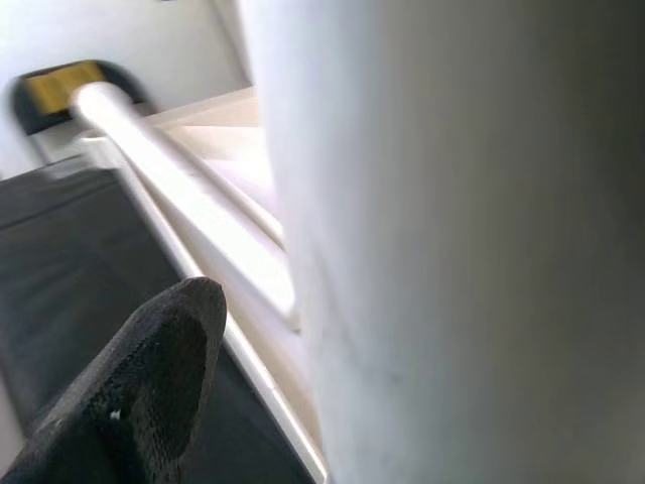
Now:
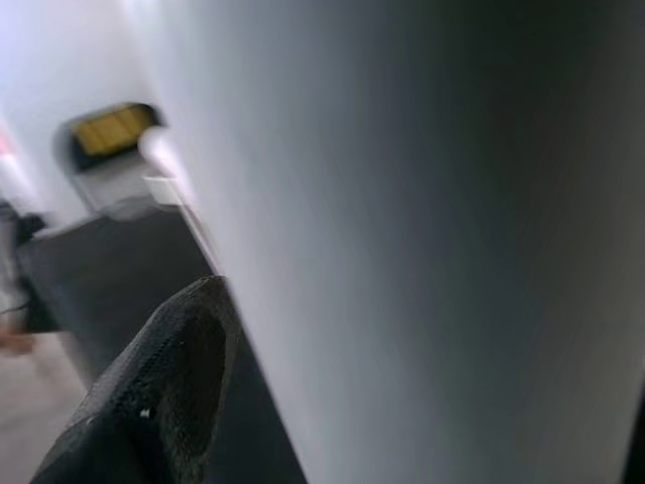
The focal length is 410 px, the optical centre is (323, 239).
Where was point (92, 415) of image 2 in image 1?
on the gripper
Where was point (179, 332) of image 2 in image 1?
on the gripper
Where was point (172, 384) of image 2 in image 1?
on the gripper
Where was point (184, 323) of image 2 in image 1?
on the gripper
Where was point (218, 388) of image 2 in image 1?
on the gripper
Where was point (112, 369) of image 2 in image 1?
on the gripper
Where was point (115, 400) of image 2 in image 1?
on the gripper
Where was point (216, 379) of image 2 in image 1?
on the gripper
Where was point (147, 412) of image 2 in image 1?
on the gripper
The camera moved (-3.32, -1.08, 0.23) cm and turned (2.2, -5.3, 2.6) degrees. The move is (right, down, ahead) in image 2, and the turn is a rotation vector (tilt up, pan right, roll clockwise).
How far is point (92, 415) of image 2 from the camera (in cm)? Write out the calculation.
Match in image 1: it moves with the camera, so can't triangulate
Depth: about 5.8 cm
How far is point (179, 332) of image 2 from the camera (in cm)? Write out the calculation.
Match in image 1: it moves with the camera, so can't triangulate
Depth: about 6.9 cm
